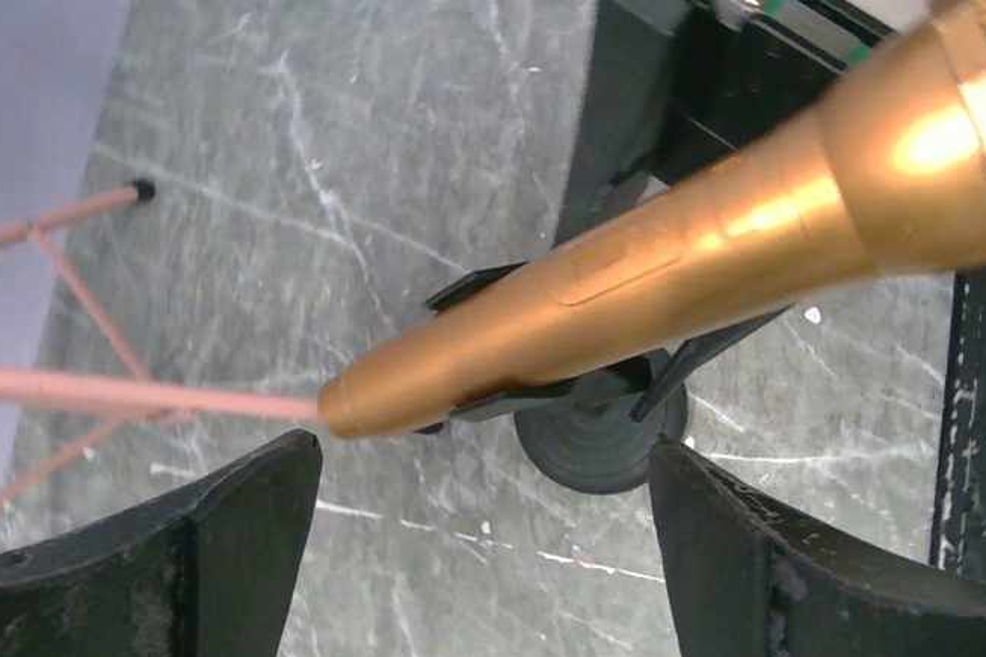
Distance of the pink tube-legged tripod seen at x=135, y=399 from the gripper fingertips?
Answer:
The gap is 273 millimeters.
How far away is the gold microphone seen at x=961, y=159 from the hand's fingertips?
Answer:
The fingertips are 104 millimeters from the gold microphone seen at x=961, y=159.
